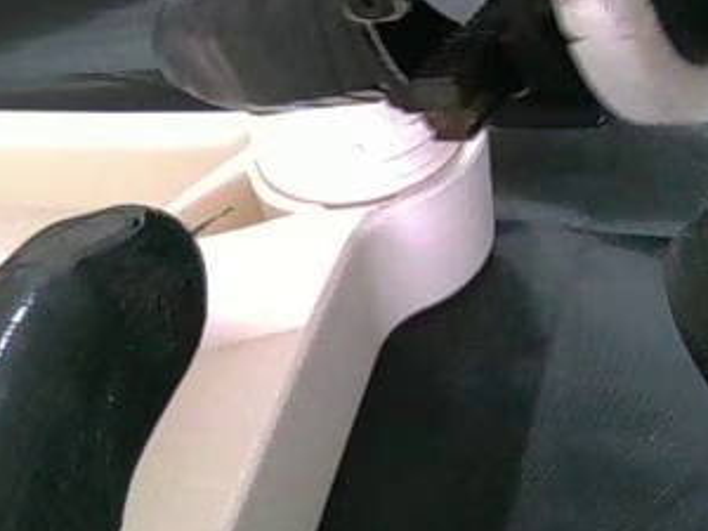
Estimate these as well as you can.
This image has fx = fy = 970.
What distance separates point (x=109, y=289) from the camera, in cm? 8.1
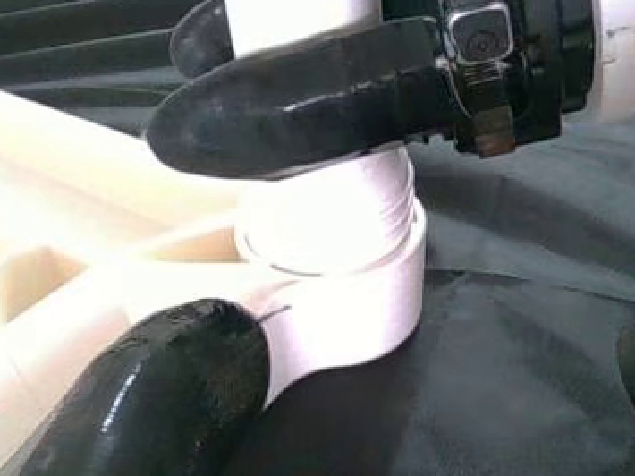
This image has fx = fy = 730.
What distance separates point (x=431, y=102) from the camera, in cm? 14.8
